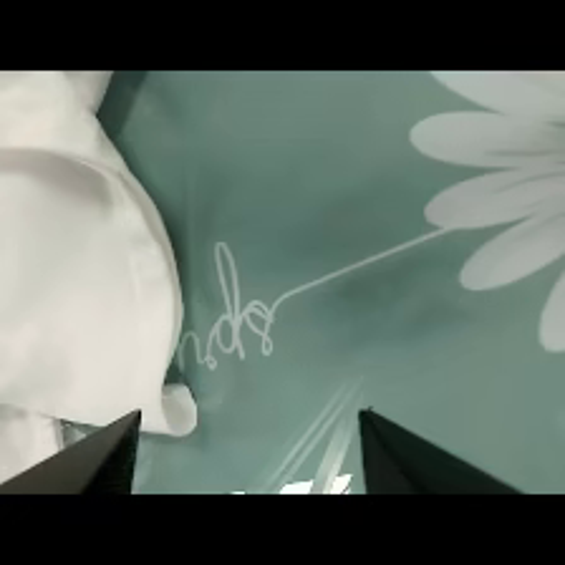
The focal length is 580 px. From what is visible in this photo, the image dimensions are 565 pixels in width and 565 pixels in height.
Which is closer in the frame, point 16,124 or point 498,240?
point 498,240

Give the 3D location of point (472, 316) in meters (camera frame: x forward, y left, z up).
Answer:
(0.186, -0.073, -0.001)

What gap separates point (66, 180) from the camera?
0.253 meters

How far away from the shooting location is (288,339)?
225 millimetres

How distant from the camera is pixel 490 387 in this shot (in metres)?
0.191

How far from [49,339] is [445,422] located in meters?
0.197

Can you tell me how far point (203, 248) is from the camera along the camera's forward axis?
230 mm

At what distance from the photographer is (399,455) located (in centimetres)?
15.9

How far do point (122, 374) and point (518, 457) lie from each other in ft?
0.575

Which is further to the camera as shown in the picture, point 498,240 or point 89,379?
point 89,379

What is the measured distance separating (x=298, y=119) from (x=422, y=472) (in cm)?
11.7

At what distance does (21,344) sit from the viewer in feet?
1.007

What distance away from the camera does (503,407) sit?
19.2 cm

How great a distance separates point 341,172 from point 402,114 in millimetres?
26

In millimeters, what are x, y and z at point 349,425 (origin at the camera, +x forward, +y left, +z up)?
(228, -41, -44)

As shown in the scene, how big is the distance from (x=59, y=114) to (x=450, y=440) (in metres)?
0.197

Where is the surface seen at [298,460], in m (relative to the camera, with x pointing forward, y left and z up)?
(0.247, -0.023, -0.063)

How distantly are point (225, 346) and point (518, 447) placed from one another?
0.378ft

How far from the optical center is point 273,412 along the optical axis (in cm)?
24.3

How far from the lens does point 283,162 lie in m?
0.199
